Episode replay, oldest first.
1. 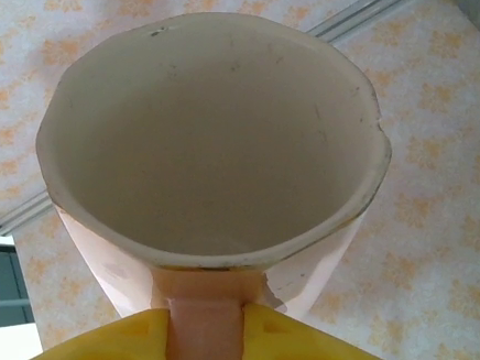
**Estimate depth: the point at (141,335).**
~7.7 cm.

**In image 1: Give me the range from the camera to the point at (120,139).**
~13.0 cm.

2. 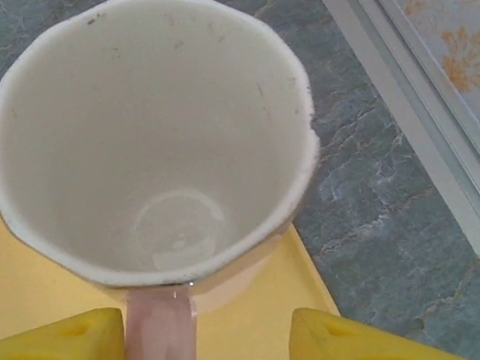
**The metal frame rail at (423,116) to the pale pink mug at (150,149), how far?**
~20.6 cm.

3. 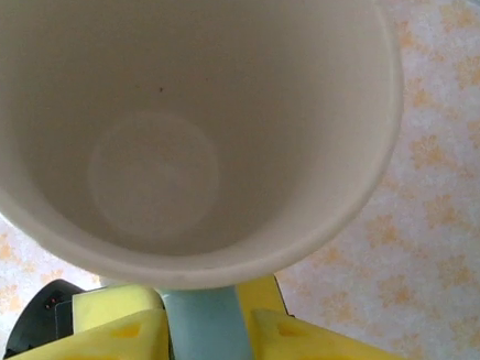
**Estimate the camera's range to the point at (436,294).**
~69.8 cm.

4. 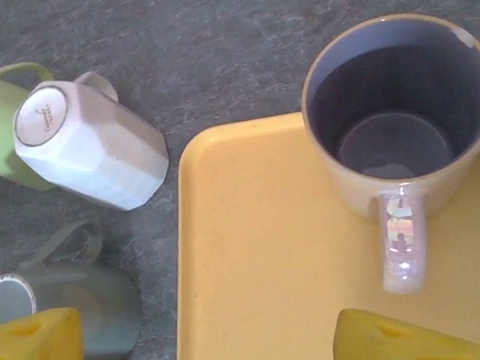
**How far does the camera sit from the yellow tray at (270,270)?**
~31.6 cm.

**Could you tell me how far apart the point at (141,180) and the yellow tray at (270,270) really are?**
~12.3 cm.

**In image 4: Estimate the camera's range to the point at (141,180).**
~34.3 cm.

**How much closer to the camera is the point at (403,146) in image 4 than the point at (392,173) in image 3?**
39.8 cm.

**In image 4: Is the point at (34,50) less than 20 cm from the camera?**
Nope.

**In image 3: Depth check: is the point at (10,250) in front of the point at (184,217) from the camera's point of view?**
Nope.

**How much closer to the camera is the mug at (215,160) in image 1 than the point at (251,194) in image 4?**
18.9 cm.

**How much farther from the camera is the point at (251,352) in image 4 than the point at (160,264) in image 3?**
23.7 cm.

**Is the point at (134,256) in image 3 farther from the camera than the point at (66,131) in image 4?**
Nope.

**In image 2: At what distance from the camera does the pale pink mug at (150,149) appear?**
~14.2 cm.

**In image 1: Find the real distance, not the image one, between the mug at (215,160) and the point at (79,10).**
~45.1 cm.

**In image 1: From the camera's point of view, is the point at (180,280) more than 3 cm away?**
Yep.

